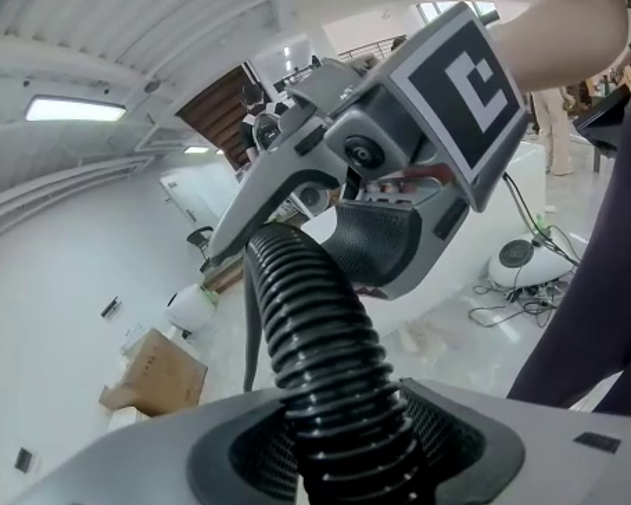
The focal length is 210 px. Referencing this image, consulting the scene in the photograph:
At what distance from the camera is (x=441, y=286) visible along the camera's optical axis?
0.950 m

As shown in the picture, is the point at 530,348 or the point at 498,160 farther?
the point at 530,348

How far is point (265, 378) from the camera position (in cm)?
130.7

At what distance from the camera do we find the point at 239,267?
3.336 meters

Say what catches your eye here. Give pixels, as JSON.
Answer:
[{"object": "hose", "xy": [323, 353]}]

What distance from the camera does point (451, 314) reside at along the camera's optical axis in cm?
89.7

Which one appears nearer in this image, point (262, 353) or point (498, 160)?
point (498, 160)

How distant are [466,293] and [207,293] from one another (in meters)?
3.157

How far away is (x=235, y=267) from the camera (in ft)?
11.128

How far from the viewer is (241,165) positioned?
4.508m

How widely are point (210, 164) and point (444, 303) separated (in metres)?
6.878

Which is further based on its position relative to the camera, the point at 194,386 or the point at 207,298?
the point at 207,298

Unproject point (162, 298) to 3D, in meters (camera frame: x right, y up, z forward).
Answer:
(-2.204, -0.593, 2.731)

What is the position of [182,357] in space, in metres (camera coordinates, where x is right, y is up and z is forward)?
(-1.218, -0.876, 1.627)

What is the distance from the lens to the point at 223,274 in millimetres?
3402

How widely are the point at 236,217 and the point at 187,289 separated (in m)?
3.151

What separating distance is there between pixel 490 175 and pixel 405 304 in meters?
1.026

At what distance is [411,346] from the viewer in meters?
0.896
